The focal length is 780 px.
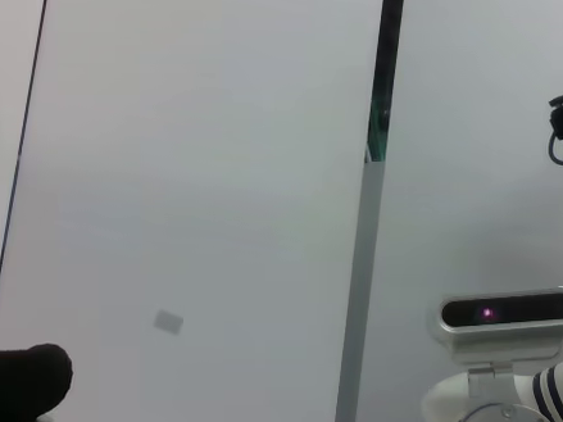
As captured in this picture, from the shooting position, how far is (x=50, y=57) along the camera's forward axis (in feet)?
3.001

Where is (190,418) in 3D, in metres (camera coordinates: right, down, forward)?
(-0.098, 0.224, 0.835)

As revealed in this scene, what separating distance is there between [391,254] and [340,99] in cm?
66.3

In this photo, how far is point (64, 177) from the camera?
886 mm

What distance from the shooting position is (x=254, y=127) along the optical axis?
2.954 ft

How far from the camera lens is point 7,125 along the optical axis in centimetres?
85.9

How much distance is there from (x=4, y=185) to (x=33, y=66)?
14.7 centimetres

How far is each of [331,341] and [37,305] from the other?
1.058 ft

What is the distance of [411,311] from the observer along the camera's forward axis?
4.897ft

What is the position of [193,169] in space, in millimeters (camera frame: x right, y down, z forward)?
(-100, -46, 890)

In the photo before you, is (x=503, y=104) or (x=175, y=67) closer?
(x=175, y=67)

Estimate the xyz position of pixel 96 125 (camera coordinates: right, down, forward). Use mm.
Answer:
(-209, -97, 899)

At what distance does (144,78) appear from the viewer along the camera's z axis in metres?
0.912

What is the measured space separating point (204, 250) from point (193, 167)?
97 millimetres

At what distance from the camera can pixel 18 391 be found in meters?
0.389

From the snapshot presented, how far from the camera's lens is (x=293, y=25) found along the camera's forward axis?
92.6 cm

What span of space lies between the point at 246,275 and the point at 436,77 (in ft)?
2.847

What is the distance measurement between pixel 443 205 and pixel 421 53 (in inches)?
12.44

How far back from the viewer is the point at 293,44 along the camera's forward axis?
3.023 ft

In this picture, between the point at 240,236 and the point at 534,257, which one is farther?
the point at 534,257

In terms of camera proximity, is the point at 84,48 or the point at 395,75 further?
the point at 395,75
